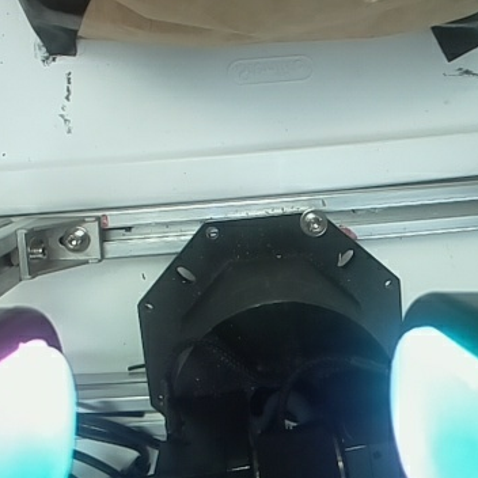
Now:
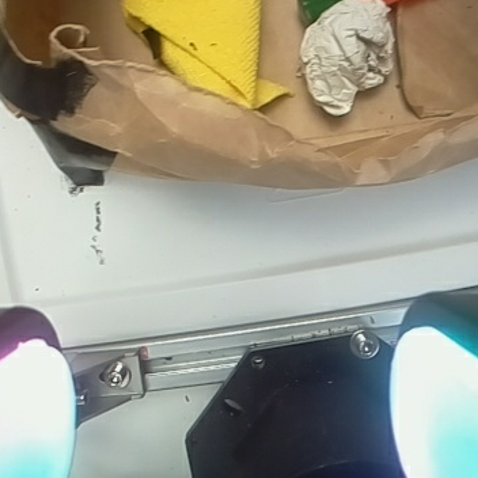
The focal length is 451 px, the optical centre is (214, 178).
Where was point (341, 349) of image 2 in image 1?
[292, 226]
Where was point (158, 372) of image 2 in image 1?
[116, 241]
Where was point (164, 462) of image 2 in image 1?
[118, 336]
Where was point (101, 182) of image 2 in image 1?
[73, 52]
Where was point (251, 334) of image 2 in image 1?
[208, 209]
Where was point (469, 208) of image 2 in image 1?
[424, 105]
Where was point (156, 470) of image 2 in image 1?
[110, 344]
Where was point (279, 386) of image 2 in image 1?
[230, 258]
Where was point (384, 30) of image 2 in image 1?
out of view
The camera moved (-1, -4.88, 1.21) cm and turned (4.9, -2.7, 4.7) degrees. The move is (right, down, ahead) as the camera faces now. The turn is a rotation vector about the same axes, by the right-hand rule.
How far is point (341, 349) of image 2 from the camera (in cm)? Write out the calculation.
Same point in image 1: (292, 226)
Lens distortion: small
Corrected for the turn = (292, 226) rotated by (-4.9, 2.7, -4.7) degrees = (321, 258)
Disparity in y = 258 - 349 = -91 px
Pixels from centre = 258 - 178 = 80 px
Depth = (focal length * move down - pixels from centre * move ahead) / disparity = (451 * (-4.88) - 80 * 1.21) / (-91) = (-2200.88 - 96.8) / (-91) = -2297.68 / (-91) = 25.2 cm
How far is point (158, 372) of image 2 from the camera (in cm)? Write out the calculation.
Same point in image 1: (116, 241)
Lens distortion: small
Corrected for the turn = (116, 241) rotated by (-4.9, 2.7, -4.7) degrees = (144, 287)
Disparity in y = 287 - 372 = -85 px
Pixels from centre = 287 - 178 = 109 px
Depth = (focal length * move down - pixels from centre * move ahead) / disparity = (451 * (-4.88) - 109 * 1.21) / (-85) = (-2200.88 - 131.89) / (-85) = -2332.77 / (-85) = 27.4 cm
